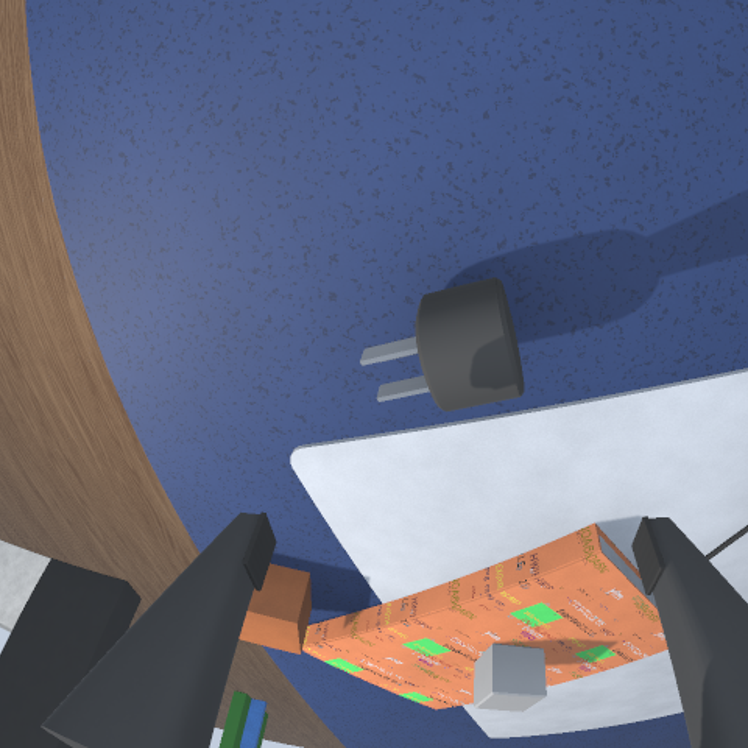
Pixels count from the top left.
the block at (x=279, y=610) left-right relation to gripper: Left.
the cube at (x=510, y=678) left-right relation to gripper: Right.
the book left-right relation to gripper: Right.
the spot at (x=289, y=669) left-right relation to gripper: Left.
